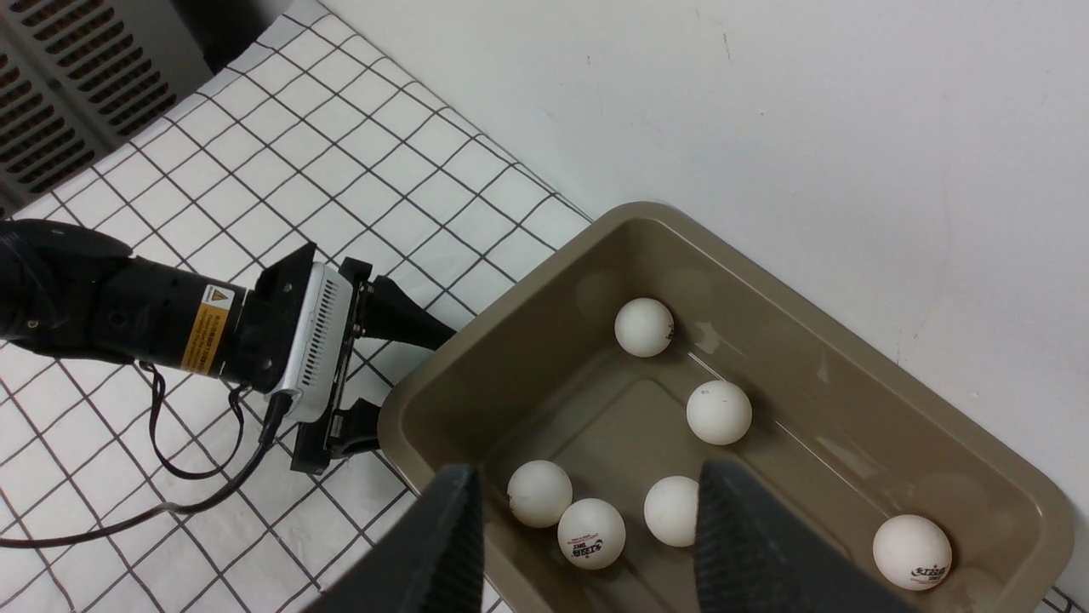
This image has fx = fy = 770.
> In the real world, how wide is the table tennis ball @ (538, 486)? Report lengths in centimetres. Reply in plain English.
The table tennis ball @ (538, 486): about 3.7 cm.
